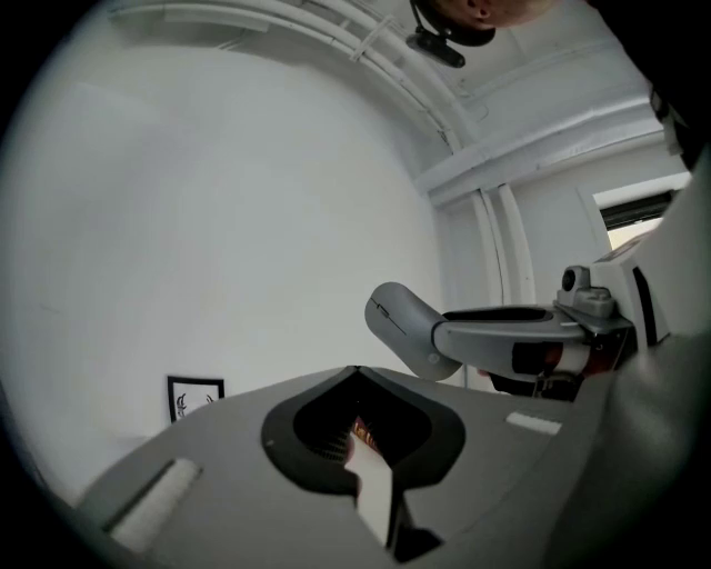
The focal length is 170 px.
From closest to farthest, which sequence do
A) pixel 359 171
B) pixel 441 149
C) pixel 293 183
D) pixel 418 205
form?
pixel 293 183
pixel 359 171
pixel 418 205
pixel 441 149

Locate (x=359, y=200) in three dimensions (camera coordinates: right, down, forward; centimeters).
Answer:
(1.8, -39.0, 73.6)

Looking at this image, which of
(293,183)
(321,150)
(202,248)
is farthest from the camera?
(321,150)

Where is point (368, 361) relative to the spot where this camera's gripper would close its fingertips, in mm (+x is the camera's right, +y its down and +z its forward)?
(43, 258, 525)

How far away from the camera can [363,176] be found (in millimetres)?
781

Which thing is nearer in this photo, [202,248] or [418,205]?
[202,248]

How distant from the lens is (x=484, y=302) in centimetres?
107.8

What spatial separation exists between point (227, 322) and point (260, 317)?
0.310 ft

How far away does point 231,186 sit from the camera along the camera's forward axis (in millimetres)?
426

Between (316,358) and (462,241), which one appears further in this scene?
(462,241)

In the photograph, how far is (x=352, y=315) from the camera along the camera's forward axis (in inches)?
24.69

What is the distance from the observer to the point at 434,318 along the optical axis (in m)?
0.139

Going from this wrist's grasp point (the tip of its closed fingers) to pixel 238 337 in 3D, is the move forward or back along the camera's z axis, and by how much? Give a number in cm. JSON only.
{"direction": "forward", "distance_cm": 29.0}

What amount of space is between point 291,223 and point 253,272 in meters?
0.209

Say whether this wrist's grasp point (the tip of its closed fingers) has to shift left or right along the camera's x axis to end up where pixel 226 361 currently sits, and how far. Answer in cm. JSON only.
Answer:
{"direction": "left", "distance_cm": 36.1}

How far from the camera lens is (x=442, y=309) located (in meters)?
1.046

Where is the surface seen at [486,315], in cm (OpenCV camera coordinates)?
(11.8, 2.8, 12.9)

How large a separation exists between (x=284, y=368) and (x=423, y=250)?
37.87 inches

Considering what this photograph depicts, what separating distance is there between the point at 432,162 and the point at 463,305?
135.9 cm

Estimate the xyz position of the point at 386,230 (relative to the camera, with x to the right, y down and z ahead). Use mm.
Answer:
(152, -268, 813)

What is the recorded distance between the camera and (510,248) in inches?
33.49

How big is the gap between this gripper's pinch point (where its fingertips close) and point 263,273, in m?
0.463

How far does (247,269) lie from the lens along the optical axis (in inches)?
17.32

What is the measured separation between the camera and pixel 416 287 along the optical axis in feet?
2.927

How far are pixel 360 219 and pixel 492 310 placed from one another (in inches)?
26.83

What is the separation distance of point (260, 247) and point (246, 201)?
16.4cm

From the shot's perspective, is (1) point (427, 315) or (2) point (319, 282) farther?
(2) point (319, 282)
